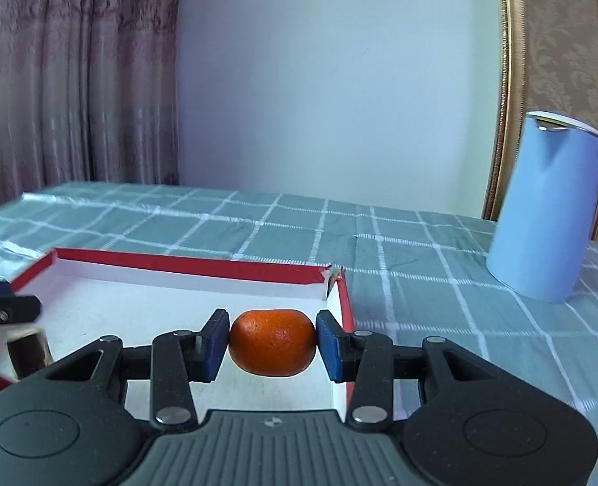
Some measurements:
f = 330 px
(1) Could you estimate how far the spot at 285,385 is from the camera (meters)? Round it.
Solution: approximately 0.23 m
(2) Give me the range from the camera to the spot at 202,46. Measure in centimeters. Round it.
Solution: approximately 114 cm
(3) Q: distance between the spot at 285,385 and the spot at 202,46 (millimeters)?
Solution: approximately 1330 mm
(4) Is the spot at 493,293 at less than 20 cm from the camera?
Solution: no
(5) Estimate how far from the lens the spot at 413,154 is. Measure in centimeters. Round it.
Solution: approximately 100 cm
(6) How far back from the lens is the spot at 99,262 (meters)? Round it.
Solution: approximately 0.32 m
